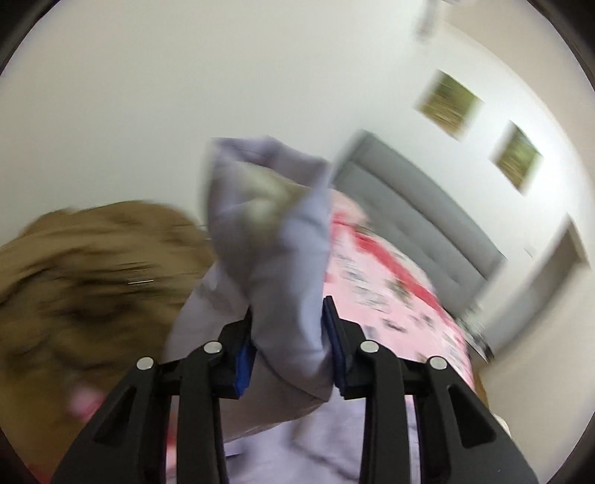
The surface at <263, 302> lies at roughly 89 mm from the camera.
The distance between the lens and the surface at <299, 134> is 818 mm.
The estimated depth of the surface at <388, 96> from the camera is 1366 mm.
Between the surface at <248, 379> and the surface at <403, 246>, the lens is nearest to the surface at <248, 379>.
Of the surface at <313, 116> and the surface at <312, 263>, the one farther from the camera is the surface at <313, 116>.
